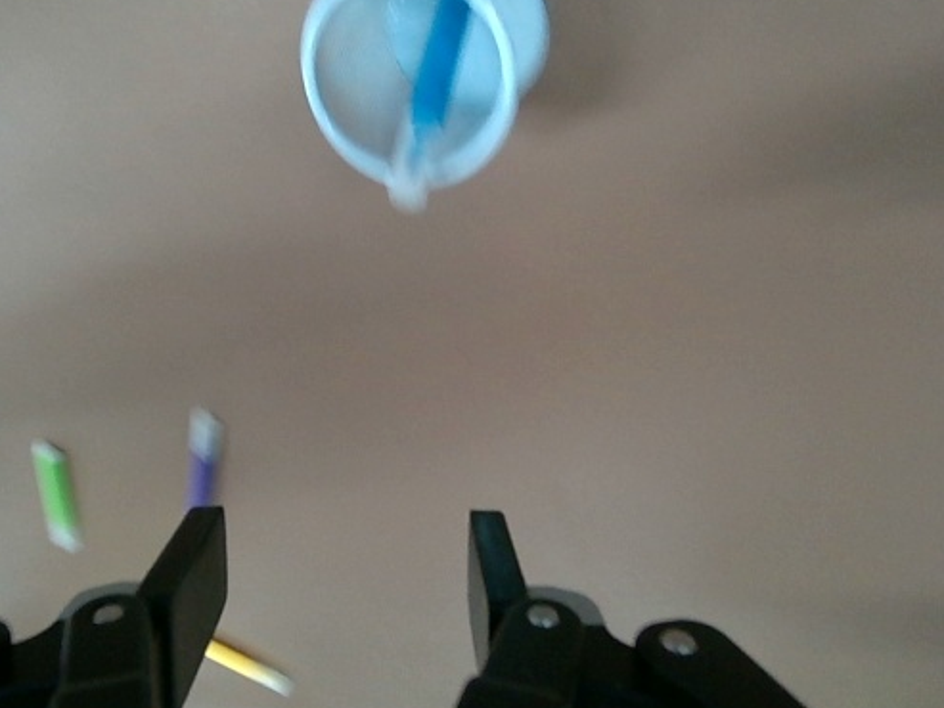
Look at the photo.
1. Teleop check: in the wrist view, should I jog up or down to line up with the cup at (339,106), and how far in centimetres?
up by 11.7
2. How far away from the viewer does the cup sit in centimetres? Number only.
32.6
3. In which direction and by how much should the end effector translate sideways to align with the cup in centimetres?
left by 1.5
